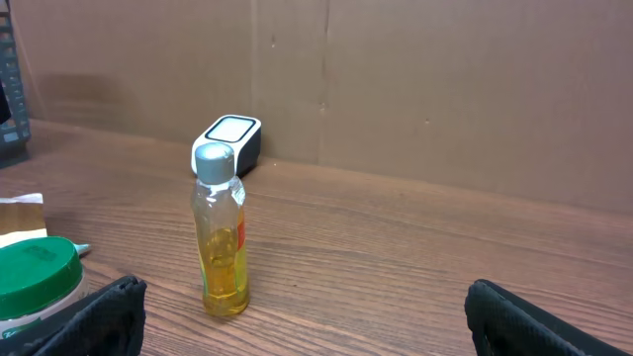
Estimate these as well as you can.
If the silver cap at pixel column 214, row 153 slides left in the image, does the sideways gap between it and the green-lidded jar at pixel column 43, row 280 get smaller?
yes
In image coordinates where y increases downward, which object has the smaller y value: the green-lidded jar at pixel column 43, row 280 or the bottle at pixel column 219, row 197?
the bottle
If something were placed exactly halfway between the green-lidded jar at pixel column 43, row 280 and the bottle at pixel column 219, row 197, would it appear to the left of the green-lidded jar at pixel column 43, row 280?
no
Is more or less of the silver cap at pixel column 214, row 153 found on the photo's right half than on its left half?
less
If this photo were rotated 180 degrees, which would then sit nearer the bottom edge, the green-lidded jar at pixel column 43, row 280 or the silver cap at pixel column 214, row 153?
the silver cap
